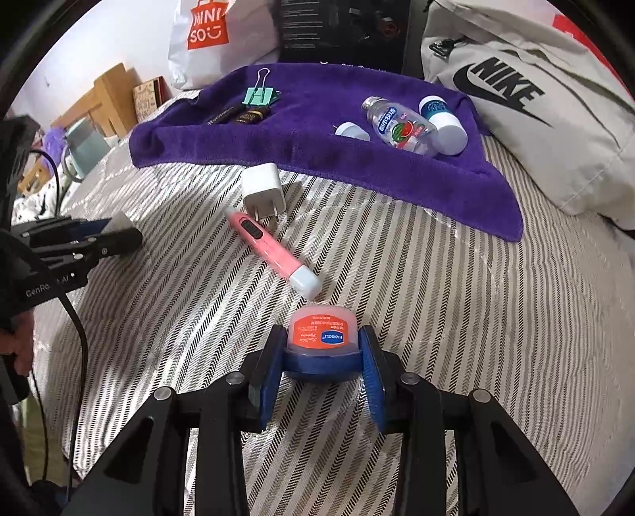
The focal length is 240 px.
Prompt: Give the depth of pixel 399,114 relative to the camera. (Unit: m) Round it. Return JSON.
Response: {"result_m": 0.17}

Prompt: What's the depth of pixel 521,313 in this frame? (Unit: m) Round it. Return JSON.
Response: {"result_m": 0.13}

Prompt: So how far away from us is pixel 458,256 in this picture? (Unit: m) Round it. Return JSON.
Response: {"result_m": 0.15}

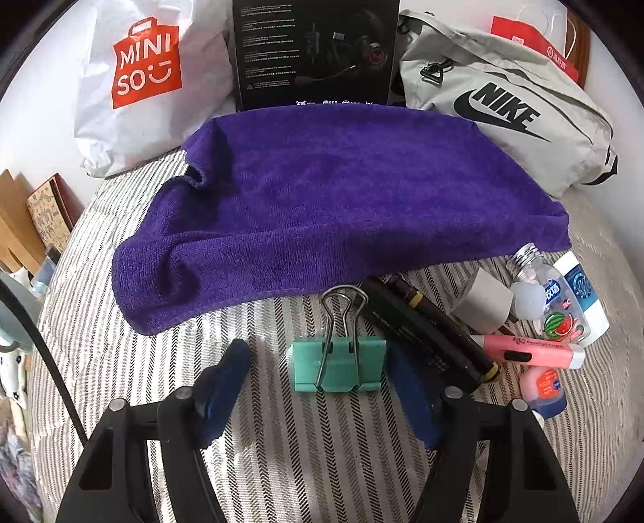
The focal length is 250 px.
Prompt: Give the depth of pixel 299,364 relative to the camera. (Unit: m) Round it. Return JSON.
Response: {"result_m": 0.11}

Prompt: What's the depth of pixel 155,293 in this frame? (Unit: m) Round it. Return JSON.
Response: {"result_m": 0.11}

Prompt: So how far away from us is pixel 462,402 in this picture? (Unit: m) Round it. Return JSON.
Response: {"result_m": 0.06}

